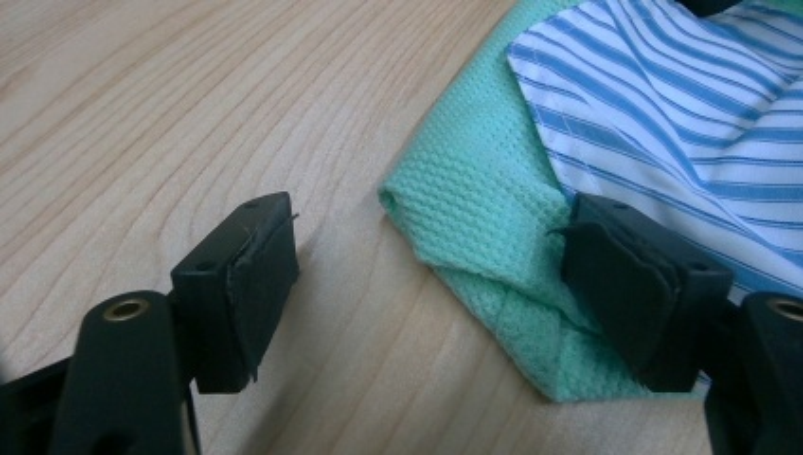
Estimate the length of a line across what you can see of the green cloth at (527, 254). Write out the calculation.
Physical size ≈ 8.9 cm
Edges: (468, 64), (573, 401)
Apparent size = √((573 - 468)² + (401 - 64)²) = 353 px
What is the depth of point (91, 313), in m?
0.063
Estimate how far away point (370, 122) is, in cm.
12.5
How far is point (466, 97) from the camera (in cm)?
10.4
